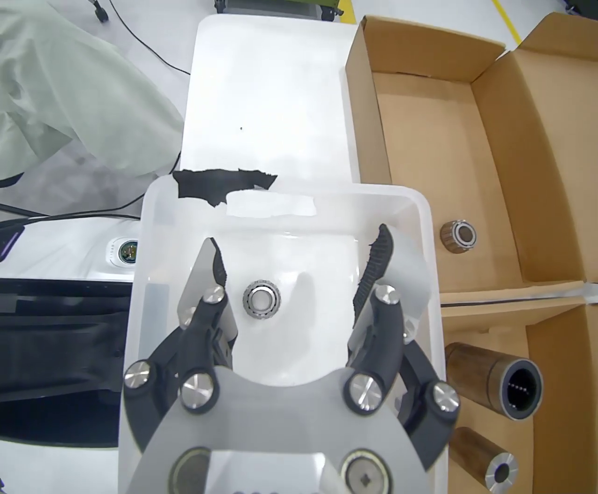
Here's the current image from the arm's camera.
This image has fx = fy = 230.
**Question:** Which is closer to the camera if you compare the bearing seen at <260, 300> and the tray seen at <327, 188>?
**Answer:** The tray, I think.

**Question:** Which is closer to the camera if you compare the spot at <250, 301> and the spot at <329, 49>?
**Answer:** The spot at <250, 301>, I think.

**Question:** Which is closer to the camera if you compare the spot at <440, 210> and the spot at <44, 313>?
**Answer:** The spot at <440, 210>, I think.

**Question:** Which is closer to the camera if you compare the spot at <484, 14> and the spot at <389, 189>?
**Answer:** The spot at <389, 189>, I think.

